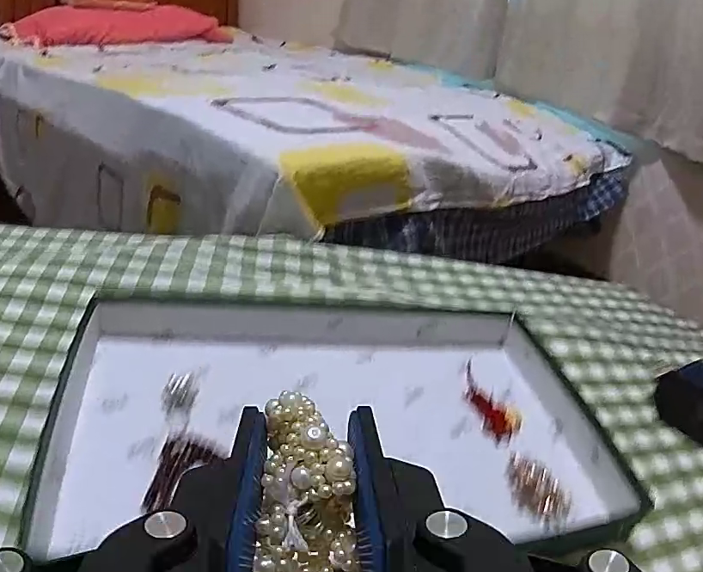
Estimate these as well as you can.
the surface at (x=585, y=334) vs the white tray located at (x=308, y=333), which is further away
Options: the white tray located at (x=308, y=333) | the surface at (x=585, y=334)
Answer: the surface at (x=585, y=334)
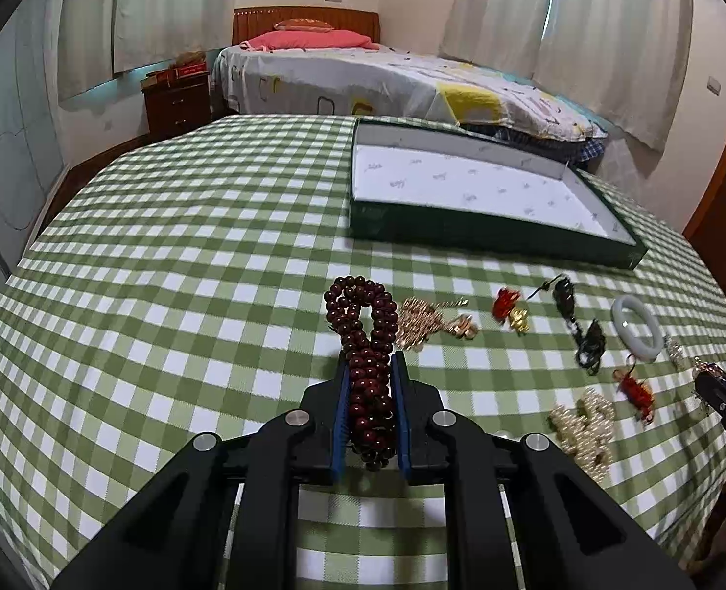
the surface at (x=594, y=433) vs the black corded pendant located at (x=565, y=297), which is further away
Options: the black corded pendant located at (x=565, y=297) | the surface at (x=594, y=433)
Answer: the black corded pendant located at (x=565, y=297)
